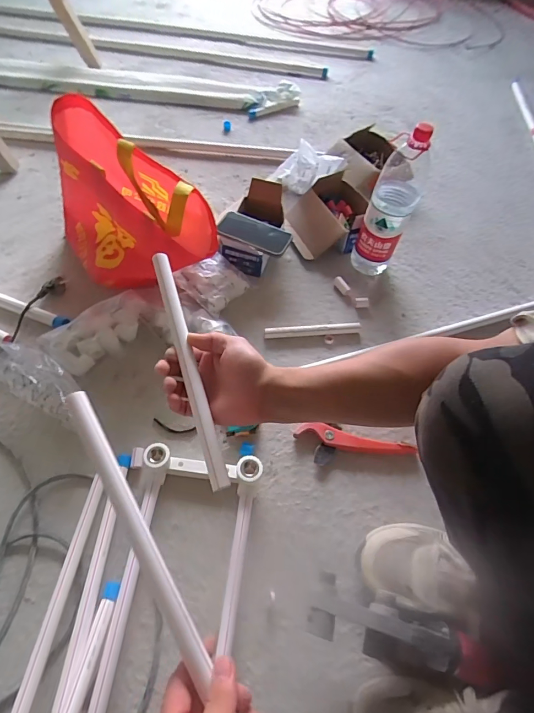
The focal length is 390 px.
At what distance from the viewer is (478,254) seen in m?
0.980

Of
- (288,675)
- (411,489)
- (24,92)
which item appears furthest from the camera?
(24,92)

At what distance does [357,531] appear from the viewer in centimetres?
62.2

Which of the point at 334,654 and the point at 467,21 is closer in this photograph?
the point at 334,654

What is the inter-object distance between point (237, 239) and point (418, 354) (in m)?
0.509

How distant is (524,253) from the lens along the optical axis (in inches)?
38.95

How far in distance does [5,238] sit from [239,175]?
63.1cm

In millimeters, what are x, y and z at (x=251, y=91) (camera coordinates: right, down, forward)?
(-53, -892, 1283)

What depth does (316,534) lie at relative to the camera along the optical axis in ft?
2.021

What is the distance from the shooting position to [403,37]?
5.420 ft

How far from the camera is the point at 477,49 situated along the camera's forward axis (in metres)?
1.634

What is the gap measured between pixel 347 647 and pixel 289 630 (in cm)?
8.0

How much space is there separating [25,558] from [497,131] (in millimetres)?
1725

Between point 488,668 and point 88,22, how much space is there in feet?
6.831

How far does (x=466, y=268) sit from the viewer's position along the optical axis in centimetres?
95.0

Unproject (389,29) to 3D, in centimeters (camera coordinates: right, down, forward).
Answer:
(53.0, -142.1, 167.7)

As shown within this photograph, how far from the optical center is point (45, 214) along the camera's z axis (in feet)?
3.203

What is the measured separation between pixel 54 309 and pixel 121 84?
921 millimetres

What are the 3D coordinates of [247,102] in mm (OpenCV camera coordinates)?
(-67, -842, 1267)

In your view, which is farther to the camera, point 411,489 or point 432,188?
point 432,188

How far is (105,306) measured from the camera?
0.758m

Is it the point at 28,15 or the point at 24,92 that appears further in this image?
the point at 28,15

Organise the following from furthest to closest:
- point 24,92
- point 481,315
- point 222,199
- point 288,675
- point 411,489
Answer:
point 24,92, point 222,199, point 481,315, point 411,489, point 288,675
